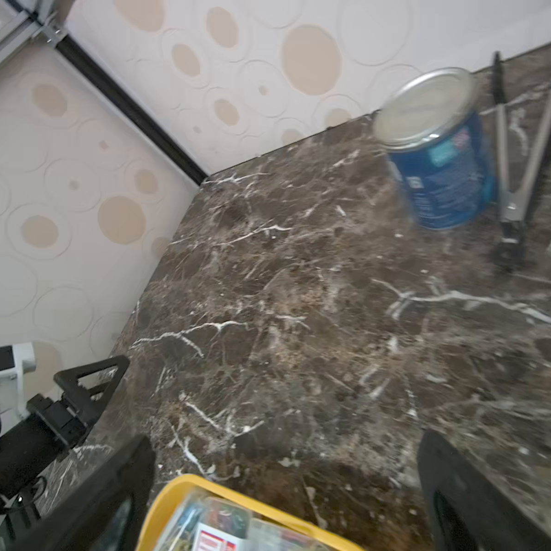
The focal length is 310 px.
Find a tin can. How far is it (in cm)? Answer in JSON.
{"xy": [427, 123], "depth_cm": 25.1}
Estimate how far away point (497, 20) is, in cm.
39.3
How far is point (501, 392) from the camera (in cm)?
22.6
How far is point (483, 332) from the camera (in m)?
0.253
